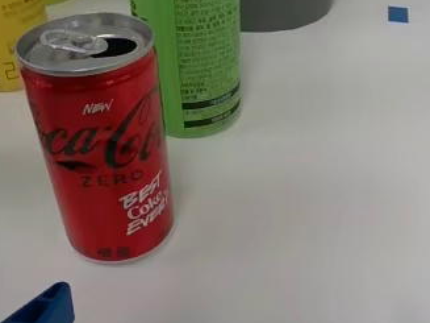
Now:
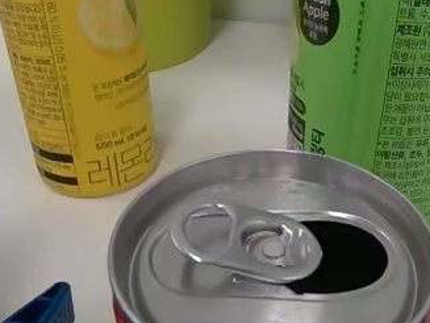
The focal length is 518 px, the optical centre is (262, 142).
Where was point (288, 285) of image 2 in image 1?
[91, 55]
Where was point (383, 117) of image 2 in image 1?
[175, 6]
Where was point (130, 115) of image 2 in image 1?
[32, 28]
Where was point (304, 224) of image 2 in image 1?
[101, 38]
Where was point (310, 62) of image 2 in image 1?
out of view
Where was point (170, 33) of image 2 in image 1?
out of view
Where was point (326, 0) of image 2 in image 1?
out of view
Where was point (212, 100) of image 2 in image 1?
hidden
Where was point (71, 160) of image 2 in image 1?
out of view
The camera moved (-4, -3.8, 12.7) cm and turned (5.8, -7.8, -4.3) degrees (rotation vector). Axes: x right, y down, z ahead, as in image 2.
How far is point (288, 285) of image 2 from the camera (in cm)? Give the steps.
Same point in image 1: (91, 55)
Lens distortion: small
Without the rotation = (91, 55) rotated by (-5.8, 7.8, 4.3) degrees = (173, 101)
Disparity in y = 101 - 285 = -184 px
Pixels from centre = 101 - 142 = -41 px
Depth = (focal length * move down - pixels from centre * move ahead) / disparity = (518 * (-3.8) - (-41) * 12.7) / (-184) = (-1968.4 - (-520.7)) / (-184) = -1447.7 / (-184) = 7.9 cm
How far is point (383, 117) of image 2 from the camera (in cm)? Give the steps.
Same point in image 1: (175, 6)
Lens distortion: small
Without the rotation = (175, 6) rotated by (-5.8, 7.8, 4.3) degrees = (256, 59)
Disparity in x = 256 - 383 = -127 px
Pixels from centre = 256 - 262 = -6 px
Depth = (focal length * move right - pixels from centre * move ahead) / disparity = (518 * (-4) - (-6) * 12.7) / (-127) = (-2072 - (-76.2)) / (-127) = -1995.8 / (-127) = 15.7 cm
